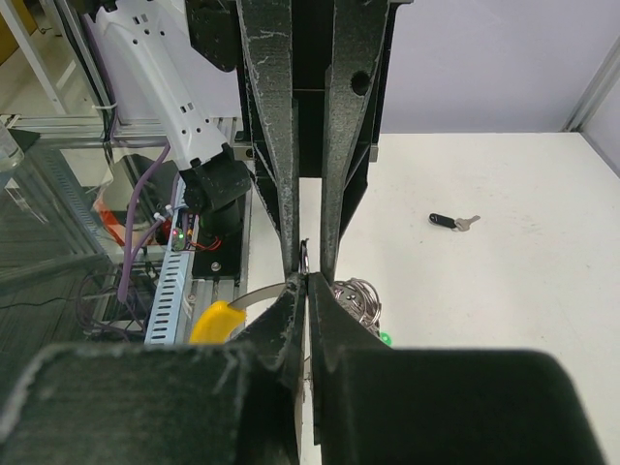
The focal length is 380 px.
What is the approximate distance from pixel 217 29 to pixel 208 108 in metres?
0.557

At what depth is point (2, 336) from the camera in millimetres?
632

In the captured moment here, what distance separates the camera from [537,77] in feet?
2.518

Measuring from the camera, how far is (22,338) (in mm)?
643

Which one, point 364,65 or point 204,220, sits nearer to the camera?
point 364,65

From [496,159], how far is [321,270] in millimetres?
710

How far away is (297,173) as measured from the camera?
0.151 meters

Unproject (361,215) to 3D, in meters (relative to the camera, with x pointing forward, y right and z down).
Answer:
(0.632, 0.084, -0.033)

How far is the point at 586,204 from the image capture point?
2.191 ft

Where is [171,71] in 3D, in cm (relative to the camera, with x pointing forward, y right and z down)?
(44.7, -16.7, -19.6)

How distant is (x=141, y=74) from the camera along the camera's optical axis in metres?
0.437

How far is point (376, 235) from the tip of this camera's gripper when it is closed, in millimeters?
468

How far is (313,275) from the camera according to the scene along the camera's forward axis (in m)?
0.139

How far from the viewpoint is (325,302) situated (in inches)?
4.22

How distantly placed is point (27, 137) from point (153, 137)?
23.8 cm

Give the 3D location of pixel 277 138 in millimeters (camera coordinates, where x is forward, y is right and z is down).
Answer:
(149, -13, -39)

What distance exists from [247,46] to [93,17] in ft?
1.304

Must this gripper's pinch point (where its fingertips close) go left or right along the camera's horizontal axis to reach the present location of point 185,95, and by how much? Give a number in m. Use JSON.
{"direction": "left", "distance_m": 0.153}

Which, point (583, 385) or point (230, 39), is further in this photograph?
point (583, 385)

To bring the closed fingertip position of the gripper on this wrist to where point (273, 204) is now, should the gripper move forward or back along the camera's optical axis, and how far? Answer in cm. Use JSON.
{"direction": "forward", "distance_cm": 3.3}

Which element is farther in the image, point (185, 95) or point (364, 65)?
point (185, 95)

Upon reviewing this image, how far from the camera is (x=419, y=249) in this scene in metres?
0.590

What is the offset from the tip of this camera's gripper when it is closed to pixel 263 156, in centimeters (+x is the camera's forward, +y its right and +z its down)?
(3.4, -2.2, -5.6)

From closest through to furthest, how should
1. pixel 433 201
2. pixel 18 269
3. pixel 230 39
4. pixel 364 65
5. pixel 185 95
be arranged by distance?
pixel 364 65, pixel 230 39, pixel 185 95, pixel 433 201, pixel 18 269

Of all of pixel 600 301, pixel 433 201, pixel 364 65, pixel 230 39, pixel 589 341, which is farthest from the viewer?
pixel 433 201

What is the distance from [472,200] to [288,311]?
640 mm

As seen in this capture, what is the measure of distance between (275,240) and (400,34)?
449mm
